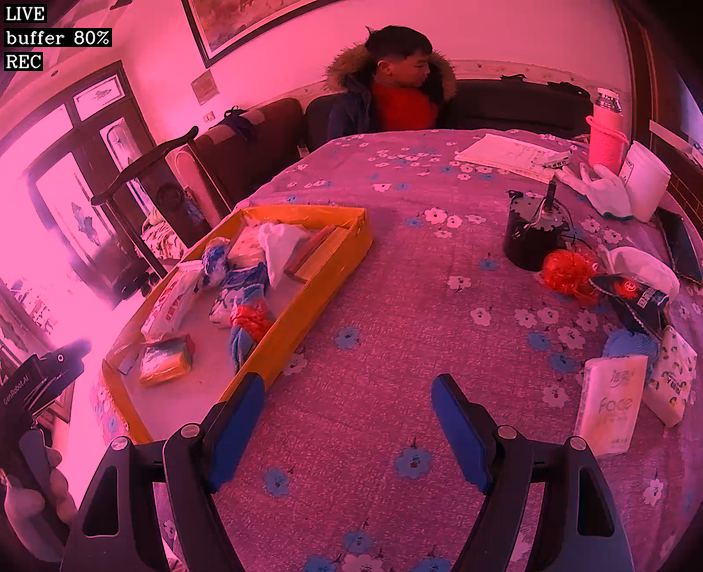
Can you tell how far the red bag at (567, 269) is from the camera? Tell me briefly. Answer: 0.178 meters.
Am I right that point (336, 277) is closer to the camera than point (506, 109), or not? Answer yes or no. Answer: yes
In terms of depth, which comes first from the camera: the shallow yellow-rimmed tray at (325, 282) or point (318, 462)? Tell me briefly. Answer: Pretty sure it's point (318, 462).
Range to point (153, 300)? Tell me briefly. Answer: 0.299 meters or so.
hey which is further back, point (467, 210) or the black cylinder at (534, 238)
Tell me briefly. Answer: Point (467, 210) is further away.
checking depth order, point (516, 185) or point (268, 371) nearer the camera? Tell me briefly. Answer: I'd say point (268, 371).
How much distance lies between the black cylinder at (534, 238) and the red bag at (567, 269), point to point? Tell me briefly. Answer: roughly 0.042 meters
